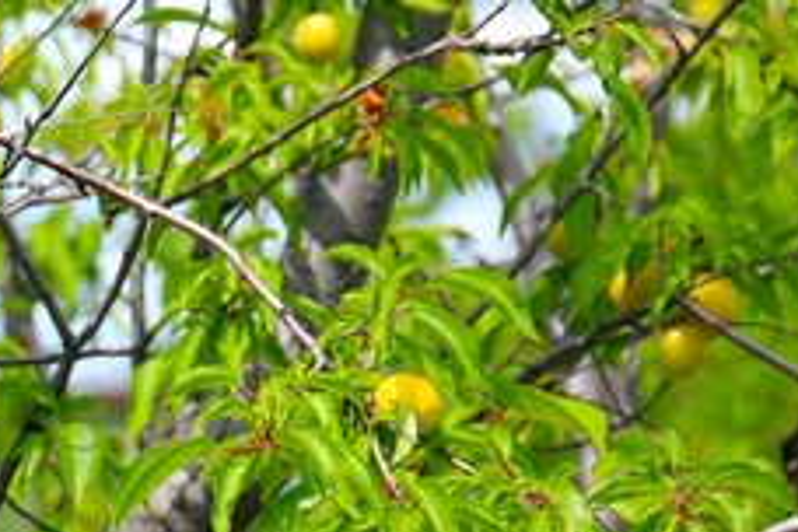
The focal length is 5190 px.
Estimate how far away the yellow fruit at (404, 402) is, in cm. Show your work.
Endpoints: (372, 401), (443, 401)
Real span ≈ 4.1 cm
Span in pixels = 443 - 372 = 71 px
Distance from the camera = focal length × real span / span in pixels = 5190 × 4.1 / 71 = 299.7 cm
